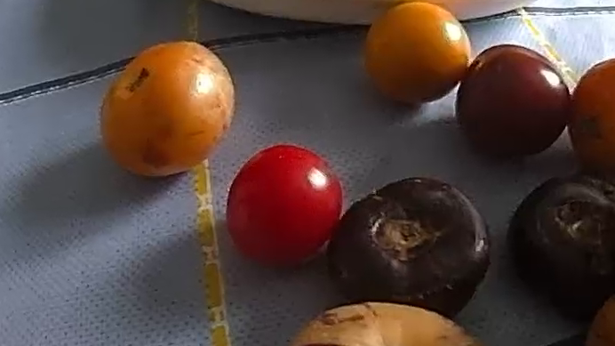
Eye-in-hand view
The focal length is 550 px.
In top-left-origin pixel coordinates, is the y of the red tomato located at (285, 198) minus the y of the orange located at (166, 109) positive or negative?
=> positive
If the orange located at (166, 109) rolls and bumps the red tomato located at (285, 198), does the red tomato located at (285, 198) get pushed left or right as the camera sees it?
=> right
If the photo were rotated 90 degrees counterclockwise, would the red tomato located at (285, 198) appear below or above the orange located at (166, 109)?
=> above
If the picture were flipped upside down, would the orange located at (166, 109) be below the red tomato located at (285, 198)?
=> yes
